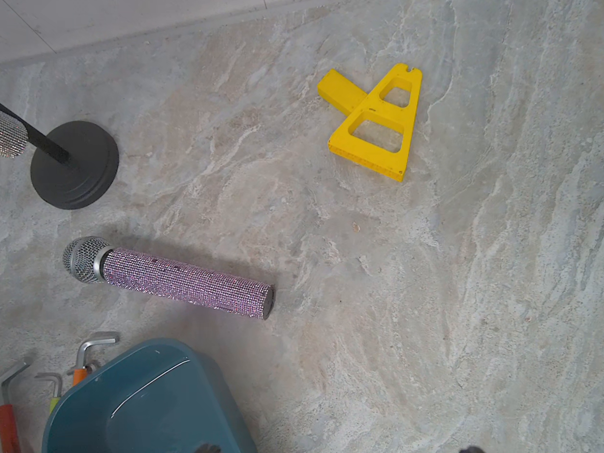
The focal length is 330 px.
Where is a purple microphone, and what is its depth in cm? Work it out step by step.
Location: (98, 261)
Edges: (63, 253), (273, 297)
Size in pixels = √((273 − 63)² + (297 − 253)²) = 215 px
True size ≈ 26.4 cm
Distance = focal length × true size / size in pixels = 330 × 26.4 / 215 = 40.5 cm
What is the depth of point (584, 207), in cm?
35.5
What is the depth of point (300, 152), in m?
0.431
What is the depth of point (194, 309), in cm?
40.2
